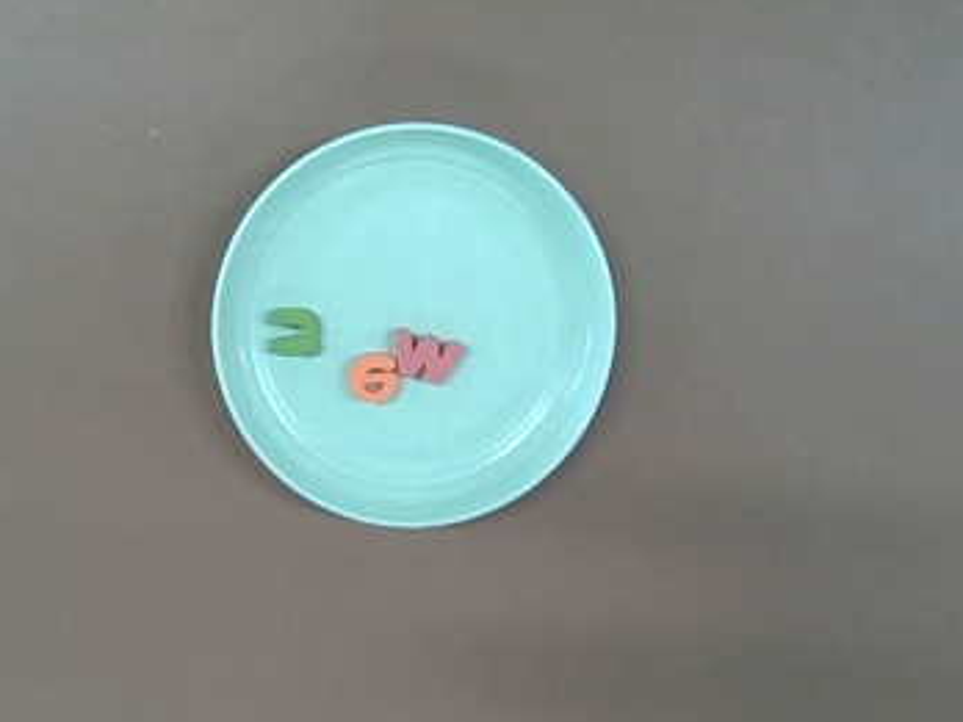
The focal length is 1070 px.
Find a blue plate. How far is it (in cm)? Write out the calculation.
Position in the image: (419, 228)
Edge pixels: (214, 326), (615, 326)
Size in pixels = 615 − 214 = 401 px
True size ≈ 19.8 cm
Distance = focal length × true size ÷ size in pixels = 1070 × 19.8 ÷ 401 = 52.8 cm
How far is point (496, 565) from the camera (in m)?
0.584
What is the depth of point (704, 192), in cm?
53.3
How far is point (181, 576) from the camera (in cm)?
58.9
